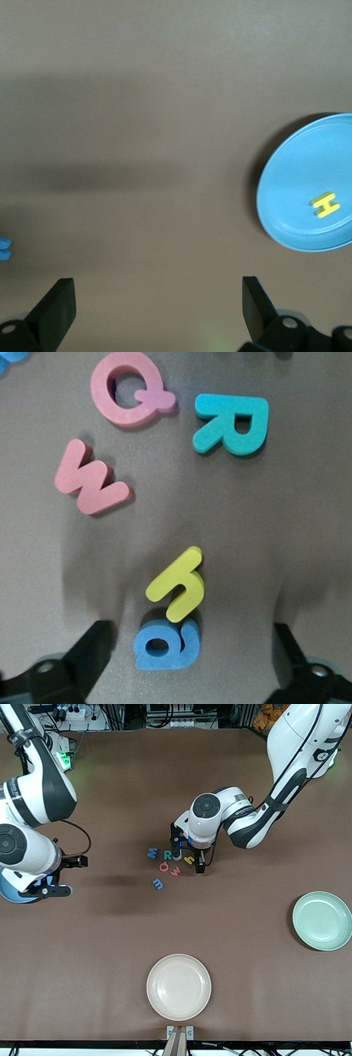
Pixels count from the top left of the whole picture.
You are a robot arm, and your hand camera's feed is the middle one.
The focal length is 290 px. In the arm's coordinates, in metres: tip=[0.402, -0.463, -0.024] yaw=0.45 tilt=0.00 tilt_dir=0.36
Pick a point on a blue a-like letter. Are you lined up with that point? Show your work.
Blue a-like letter: pixel (167, 643)
Where the gripper would land: (191, 638)
Offset right in the image ≈ -0.011 m
Offset up in the image ≈ 0.005 m
Image right, in the arm's axes = (cos(yaw), sin(yaw)) = (cos(0.45), sin(0.45)) = (0.900, 0.435)
Image up, in the arm's axes = (-sin(yaw), cos(yaw)) = (-0.435, 0.900)
Move = offset right × image right + offset up × image up = -0.011 × (0.900, 0.435) + 0.005 × (-0.435, 0.900) = (-0.012, 0.000) m
New position = tip + move = (0.402, -0.463) + (-0.012, 0.000) = (0.390, -0.463) m
Length of the move = √((-0.012)² + 0.000²) = 0.012 m
Lined up (within 0.02 m)? 0.012 < 0.02, so yes
